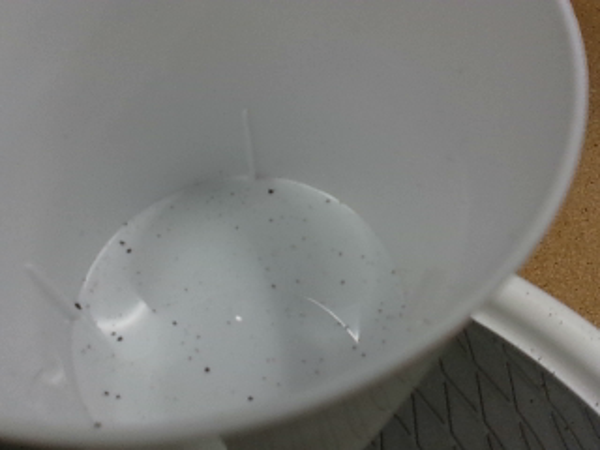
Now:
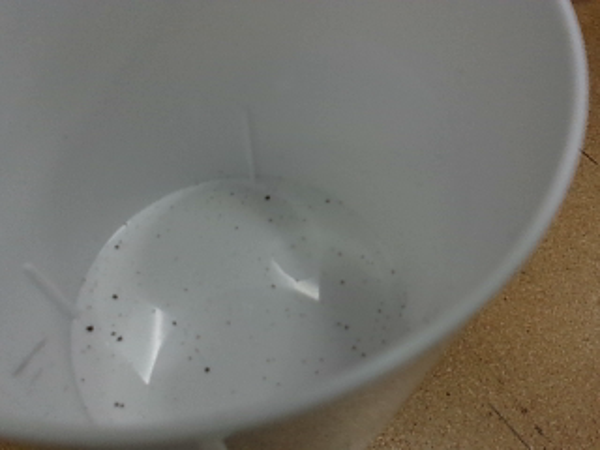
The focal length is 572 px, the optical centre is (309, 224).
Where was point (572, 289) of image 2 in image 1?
out of view
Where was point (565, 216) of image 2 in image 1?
out of view
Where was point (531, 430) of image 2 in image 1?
out of view
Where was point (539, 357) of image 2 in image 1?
out of view
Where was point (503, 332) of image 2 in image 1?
out of view
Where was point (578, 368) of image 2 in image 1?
out of view
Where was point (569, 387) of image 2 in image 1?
out of view
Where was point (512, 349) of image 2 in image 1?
out of view
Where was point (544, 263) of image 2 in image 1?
out of view
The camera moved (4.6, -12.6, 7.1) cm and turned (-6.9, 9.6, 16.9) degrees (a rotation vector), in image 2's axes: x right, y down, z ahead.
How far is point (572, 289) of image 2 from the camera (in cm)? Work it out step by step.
Match in image 1: out of view, so can't triangulate
Estimated depth ≈ 37.0 cm
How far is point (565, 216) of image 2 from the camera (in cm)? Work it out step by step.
Match in image 1: out of view, so can't triangulate
Estimated depth ≈ 39.9 cm
